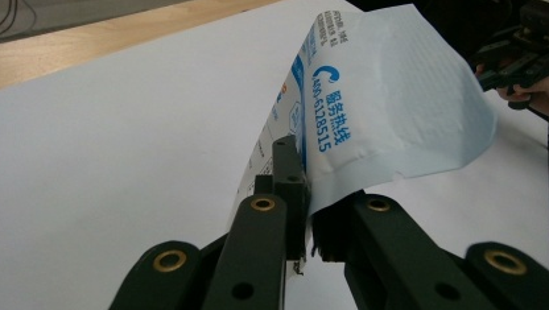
> Find out if the surface at 31,240 is farther than 0.4 m from the camera
a) No
b) Yes
a
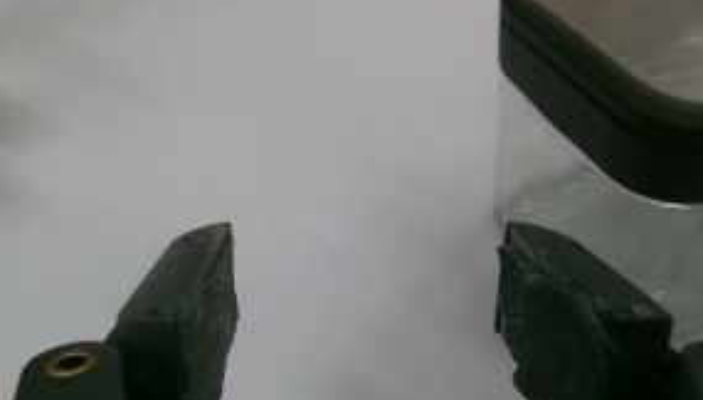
> Find out if the surface at 144,50 is farther than 0.6 m from the camera
a) Yes
b) No
b
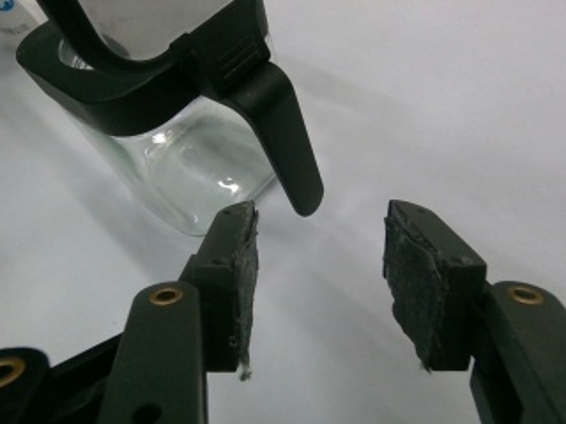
> Find out if the surface at 175,255 is farther than 0.08 m from the camera
a) Yes
b) No
a
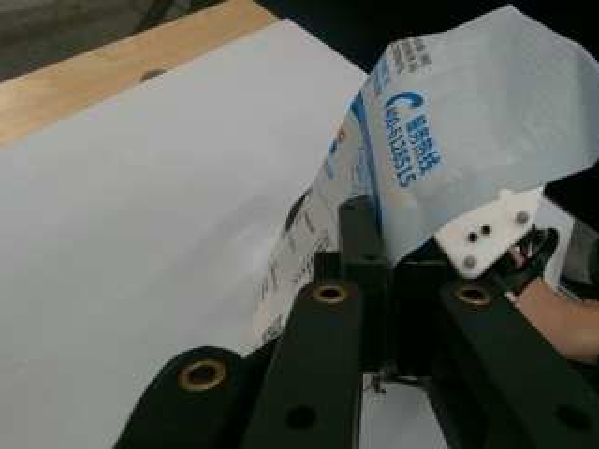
> Find out if the surface at 218,260 is farther than 0.2 m from the camera
a) No
b) Yes
b
